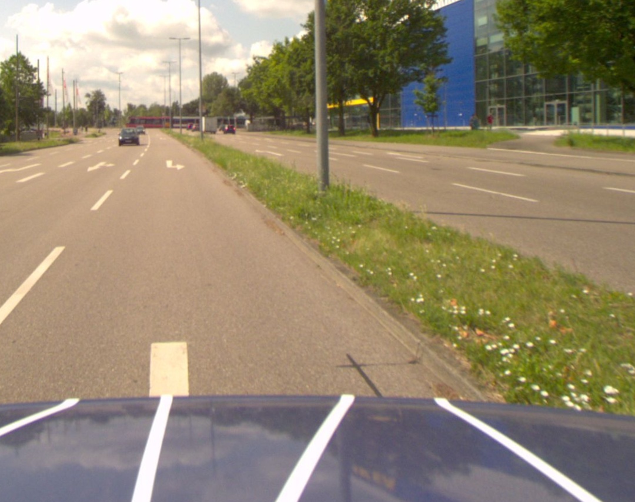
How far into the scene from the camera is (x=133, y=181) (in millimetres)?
14949

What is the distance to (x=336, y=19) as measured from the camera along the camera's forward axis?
4801cm

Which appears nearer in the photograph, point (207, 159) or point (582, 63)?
point (207, 159)

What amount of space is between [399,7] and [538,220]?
41.8 meters

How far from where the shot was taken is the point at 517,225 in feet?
31.7

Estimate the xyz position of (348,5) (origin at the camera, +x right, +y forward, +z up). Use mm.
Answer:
(2990, 50264, 23112)

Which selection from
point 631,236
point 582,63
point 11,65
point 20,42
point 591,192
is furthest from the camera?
point 11,65

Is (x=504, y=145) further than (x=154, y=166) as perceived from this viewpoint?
Yes

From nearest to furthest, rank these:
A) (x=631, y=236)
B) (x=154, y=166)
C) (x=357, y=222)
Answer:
(x=357, y=222) < (x=631, y=236) < (x=154, y=166)

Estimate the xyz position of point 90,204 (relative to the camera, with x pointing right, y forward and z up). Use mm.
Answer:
(-4755, 10598, 839)

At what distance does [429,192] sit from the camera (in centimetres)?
1355

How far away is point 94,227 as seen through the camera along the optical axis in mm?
8259

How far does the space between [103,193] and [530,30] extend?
2956cm

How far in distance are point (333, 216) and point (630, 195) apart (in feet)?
31.8

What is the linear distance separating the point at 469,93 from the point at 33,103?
50255 millimetres

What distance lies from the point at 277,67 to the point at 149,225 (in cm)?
6354

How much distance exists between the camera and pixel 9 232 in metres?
7.71

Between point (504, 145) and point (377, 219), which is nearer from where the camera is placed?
point (377, 219)

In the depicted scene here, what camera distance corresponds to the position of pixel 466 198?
508 inches

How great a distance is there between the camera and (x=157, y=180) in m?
15.3

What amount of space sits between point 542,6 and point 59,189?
25.5 metres

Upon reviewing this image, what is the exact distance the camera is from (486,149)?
32.8m

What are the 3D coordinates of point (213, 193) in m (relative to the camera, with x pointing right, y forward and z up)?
(-2.44, 12.34, 1.24)
